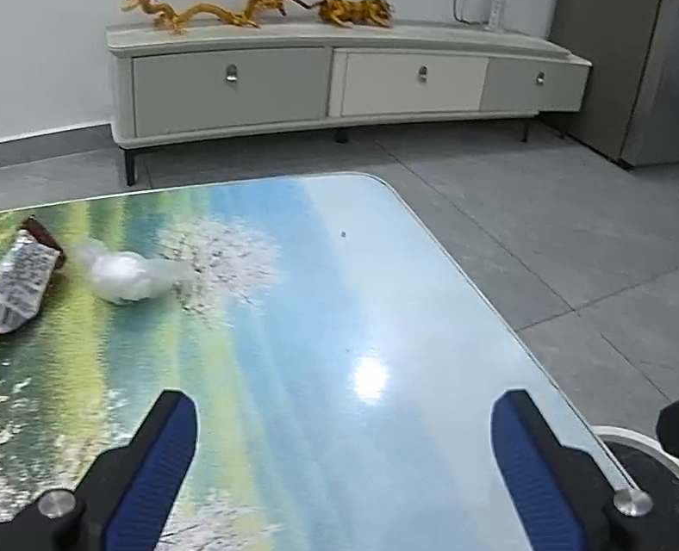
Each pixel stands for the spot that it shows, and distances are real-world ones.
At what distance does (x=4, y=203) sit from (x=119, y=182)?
359mm

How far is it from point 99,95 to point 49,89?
17.0cm

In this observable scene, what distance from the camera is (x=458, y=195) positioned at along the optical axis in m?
1.561

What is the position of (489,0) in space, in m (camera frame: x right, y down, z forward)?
(0.606, -1.113, 1.880)

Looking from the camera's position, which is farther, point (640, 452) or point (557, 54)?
point (557, 54)

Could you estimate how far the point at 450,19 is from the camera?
1.861 m

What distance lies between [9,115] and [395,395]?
164.4cm

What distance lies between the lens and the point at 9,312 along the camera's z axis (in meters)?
0.299

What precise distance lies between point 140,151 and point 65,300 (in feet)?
4.464

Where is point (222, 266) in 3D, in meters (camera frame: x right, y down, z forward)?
(-0.087, -0.006, 0.391)

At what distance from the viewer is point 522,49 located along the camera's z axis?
1752 millimetres

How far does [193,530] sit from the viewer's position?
224 millimetres

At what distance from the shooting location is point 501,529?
9.36 inches

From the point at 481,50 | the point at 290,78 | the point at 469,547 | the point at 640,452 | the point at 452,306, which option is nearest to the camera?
the point at 469,547

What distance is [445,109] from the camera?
5.786ft

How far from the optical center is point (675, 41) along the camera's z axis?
161.3 centimetres

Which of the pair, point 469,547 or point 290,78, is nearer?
point 469,547

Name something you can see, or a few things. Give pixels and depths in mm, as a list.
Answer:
- crumpled white plastic wad (129,275): 328 mm
- dark snack wrapper (15,284): 309 mm
- low TV cabinet (344,77): 1525 mm
- landscape-print table (318,333): 344 mm
